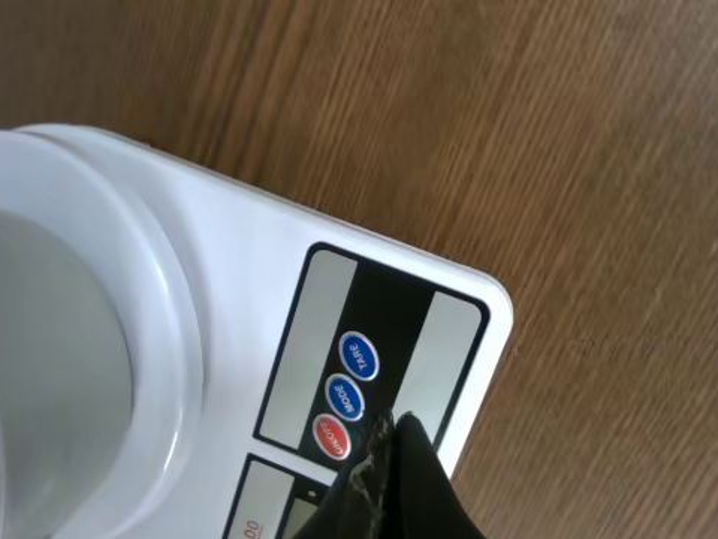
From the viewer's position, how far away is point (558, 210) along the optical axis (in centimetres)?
13.8

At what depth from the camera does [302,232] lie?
14.7 cm

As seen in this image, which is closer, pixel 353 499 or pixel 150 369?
pixel 353 499

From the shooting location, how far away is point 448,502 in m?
0.061

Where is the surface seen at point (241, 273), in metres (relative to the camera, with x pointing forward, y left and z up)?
(0.155, 0.036, -0.001)

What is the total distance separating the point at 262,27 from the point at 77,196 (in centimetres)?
8.1

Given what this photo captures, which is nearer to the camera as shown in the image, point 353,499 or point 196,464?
point 353,499

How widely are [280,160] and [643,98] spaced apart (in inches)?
4.51

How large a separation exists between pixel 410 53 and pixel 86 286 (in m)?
0.118

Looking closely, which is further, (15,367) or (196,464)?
(196,464)

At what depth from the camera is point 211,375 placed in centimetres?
16.3

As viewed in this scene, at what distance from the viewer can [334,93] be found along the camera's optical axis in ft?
0.528

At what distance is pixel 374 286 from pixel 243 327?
0.045m

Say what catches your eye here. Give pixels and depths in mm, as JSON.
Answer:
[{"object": "bowl", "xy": [59, 300], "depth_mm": 133}, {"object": "red button", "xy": [331, 436], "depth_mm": 153}]

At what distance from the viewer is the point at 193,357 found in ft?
0.501

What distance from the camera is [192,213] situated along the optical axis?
0.157 meters

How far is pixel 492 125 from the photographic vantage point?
5.63 inches

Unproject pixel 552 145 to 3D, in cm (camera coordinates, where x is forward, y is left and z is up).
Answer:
(13.7, -5.7, 3.6)
